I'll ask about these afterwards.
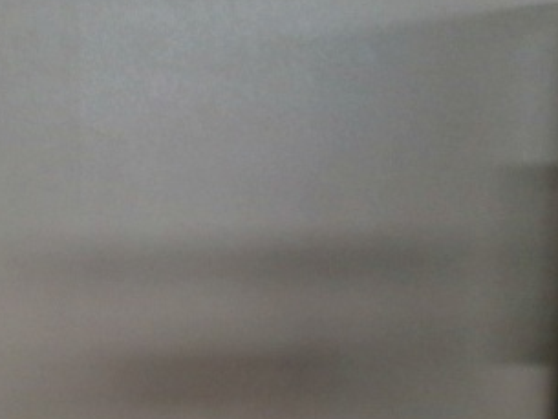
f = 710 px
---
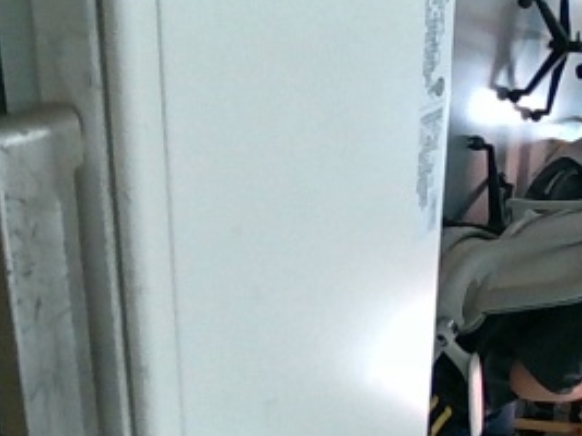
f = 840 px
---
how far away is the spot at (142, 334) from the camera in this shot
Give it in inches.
Maybe 9.0 inches.
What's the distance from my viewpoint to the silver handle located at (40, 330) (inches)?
8.5 inches from the camera.
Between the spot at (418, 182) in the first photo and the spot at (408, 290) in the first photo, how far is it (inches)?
Estimated: 3.1 inches.
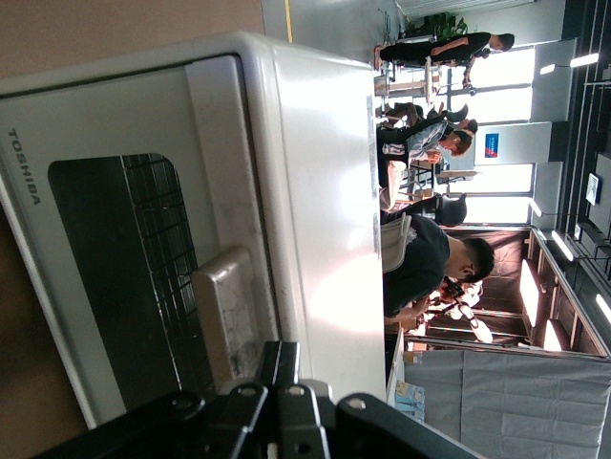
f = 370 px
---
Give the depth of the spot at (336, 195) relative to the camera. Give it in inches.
Close to 8.5 inches.
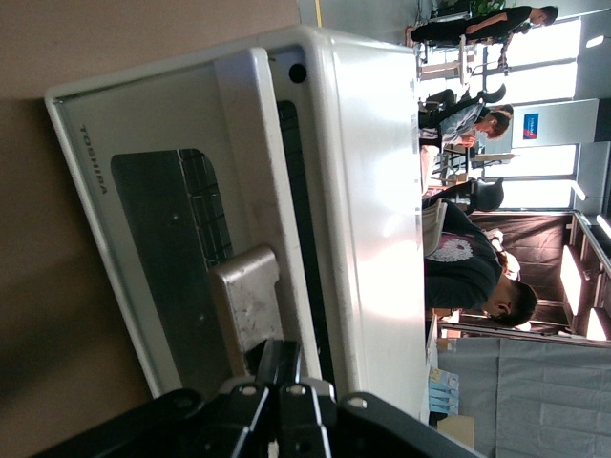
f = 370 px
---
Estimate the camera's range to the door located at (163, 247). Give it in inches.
That's 9.2 inches.
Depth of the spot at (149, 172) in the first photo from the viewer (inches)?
The depth is 19.7 inches.
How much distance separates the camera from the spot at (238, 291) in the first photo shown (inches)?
20.3 inches or so.
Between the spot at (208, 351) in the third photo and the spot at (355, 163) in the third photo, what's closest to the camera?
the spot at (208, 351) in the third photo
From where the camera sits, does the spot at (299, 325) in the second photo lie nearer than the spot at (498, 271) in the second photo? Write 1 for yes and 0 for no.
1
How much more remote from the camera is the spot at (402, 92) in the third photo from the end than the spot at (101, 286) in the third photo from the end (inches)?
4.2 inches more distance.
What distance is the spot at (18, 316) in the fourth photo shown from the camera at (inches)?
About 9.1 inches from the camera.
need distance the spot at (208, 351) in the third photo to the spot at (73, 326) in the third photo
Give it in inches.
Approximately 5.8 inches.
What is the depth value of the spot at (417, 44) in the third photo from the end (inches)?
Close to 13.2 inches.
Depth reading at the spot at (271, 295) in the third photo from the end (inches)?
Somewhere near 10.9 inches.
